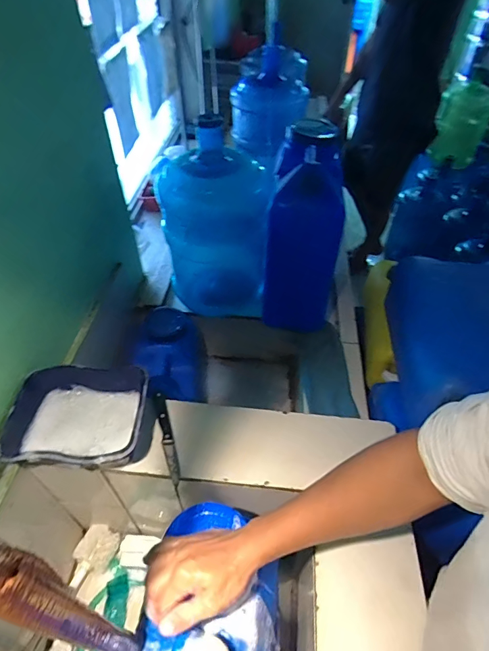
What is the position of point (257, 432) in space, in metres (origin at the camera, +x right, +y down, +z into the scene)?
(0.023, 0.183, 0.689)

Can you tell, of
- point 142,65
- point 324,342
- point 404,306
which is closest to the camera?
point 404,306

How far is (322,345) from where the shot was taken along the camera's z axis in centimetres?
106.7

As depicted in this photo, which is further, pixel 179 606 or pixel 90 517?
pixel 90 517

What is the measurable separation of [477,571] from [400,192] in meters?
2.351

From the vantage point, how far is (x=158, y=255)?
1.291 m

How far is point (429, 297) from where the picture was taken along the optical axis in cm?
83.8

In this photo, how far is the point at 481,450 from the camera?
0.330 meters

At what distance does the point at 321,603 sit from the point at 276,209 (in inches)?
26.69

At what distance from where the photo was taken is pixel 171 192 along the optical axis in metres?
0.870

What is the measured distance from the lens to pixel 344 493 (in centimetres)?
43.7

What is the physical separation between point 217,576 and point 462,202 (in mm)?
2351

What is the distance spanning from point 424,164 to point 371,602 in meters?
2.483

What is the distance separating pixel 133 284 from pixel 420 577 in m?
0.866

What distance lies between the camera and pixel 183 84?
6.104 feet

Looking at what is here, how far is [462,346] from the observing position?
77.0 centimetres

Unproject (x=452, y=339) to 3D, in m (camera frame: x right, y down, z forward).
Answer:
(0.412, 0.027, 0.790)

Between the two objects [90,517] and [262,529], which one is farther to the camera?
[90,517]

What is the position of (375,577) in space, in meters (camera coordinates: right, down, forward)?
(0.177, 0.340, 0.548)

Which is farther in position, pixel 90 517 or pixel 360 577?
pixel 90 517

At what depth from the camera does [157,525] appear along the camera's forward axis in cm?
89.5

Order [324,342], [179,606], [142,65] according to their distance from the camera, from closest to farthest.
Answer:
[179,606] → [324,342] → [142,65]

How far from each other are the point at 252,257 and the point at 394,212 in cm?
168.6
